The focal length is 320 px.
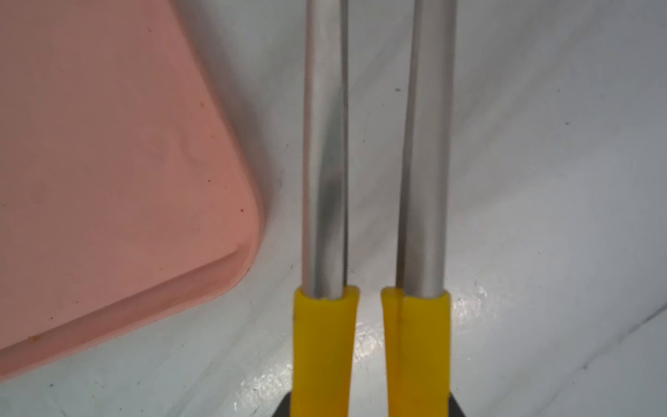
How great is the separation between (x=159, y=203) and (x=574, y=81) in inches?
6.73

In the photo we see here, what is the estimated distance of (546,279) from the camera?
128 millimetres

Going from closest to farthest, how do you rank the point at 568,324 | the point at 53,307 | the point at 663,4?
the point at 663,4 → the point at 568,324 → the point at 53,307

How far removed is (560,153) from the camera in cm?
11.7

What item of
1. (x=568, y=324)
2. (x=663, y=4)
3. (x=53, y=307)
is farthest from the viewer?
(x=53, y=307)

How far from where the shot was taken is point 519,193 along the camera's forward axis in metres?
0.122

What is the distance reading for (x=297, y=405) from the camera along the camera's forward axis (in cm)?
6.5

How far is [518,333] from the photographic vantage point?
134 mm

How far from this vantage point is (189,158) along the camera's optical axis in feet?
0.447

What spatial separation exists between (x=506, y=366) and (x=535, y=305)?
1.25 inches

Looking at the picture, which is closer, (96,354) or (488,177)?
(488,177)

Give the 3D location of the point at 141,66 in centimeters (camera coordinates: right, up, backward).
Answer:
(-7.1, 5.0, -13.1)

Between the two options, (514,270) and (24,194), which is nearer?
(514,270)

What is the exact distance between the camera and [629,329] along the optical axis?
0.415 ft

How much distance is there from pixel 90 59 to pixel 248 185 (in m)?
0.072

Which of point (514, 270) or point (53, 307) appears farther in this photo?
point (53, 307)

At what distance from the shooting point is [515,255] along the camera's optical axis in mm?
127

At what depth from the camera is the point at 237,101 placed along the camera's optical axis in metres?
0.130

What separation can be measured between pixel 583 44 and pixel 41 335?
10.35 inches

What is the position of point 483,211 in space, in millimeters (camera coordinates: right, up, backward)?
(63, -1, -126)

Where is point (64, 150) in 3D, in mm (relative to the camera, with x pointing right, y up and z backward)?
(-108, 21, -142)

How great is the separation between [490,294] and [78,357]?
20.2cm

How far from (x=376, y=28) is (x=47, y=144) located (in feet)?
0.452
